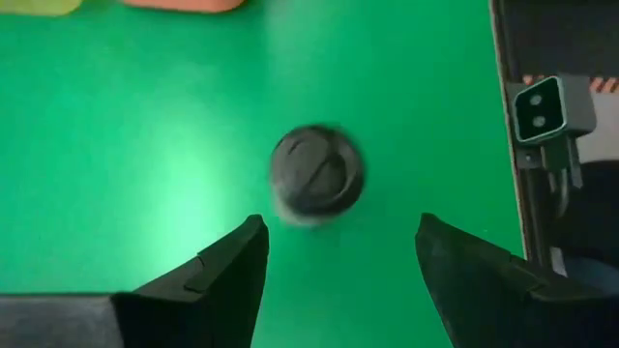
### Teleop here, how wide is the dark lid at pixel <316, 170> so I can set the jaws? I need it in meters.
0.039 meters.

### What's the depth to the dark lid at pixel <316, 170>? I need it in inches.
5.3 inches.

